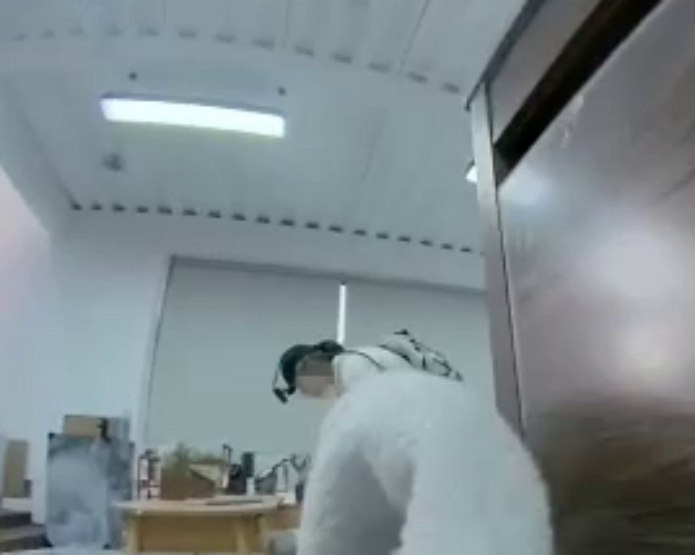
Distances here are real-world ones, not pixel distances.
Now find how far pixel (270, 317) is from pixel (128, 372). Somewhere around 1.49 m.
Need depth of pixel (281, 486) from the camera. I'd say 3.32 m.
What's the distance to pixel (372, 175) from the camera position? 3.58 m, roughly.
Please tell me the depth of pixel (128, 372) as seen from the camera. Close to 3.68 m.
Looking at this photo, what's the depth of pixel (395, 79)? The depth is 2.64 m.
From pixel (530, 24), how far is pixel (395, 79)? Just about 2.77 m.
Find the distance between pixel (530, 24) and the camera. Pixel (530, 24) sits about 0.17 m away.
